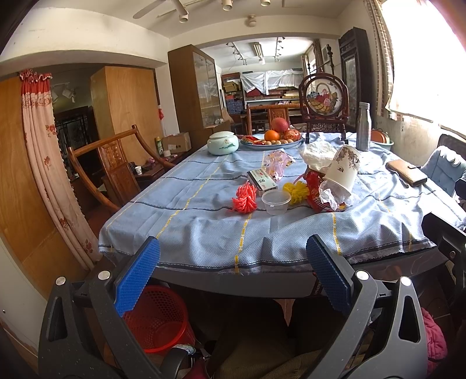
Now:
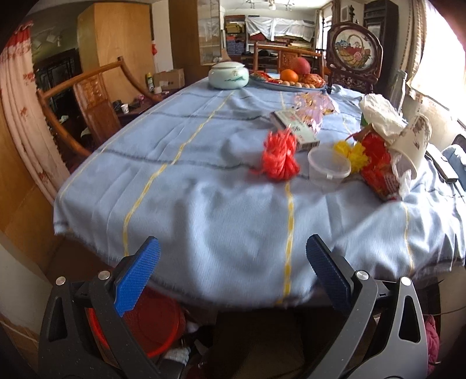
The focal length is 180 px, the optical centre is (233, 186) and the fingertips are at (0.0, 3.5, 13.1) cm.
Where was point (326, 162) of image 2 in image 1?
[274, 198]
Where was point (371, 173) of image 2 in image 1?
[311, 198]
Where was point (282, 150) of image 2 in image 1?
[244, 195]
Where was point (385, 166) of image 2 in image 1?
[315, 191]
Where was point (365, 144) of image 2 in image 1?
[307, 180]
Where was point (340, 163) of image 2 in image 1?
[283, 197]
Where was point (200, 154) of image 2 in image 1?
[200, 204]
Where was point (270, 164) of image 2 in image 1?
[236, 204]
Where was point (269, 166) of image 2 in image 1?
[236, 206]
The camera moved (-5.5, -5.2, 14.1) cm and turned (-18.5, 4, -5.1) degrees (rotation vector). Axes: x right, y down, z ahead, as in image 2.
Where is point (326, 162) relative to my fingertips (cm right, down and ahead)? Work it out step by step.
Same point in image 1: (274, 198)
Lens distortion: too large to triangulate
Estimated depth ≈ 19.8 cm
Right of the camera ≈ 11.3 cm
Down from the camera ≈ -3.0 cm
Offset = (right, down, depth) − fingertips = (11.3, -3.0, 19.8) − (0.0, 3.5, 13.1) = (11.3, -6.5, 6.7) cm
If I closed now, would that point be between the fingertips? no
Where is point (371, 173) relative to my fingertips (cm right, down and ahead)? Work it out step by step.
Same point in image 1: (311, 198)
Lens distortion: too large to triangulate
Estimated depth ≈ 18.5 cm
Right of the camera ≈ 18.2 cm
Down from the camera ≈ -1.8 cm
Offset = (right, down, depth) − fingertips = (18.2, -1.8, 18.5) − (0.0, 3.5, 13.1) = (18.2, -5.3, 5.4) cm
If I closed now, would that point be between the fingertips? no
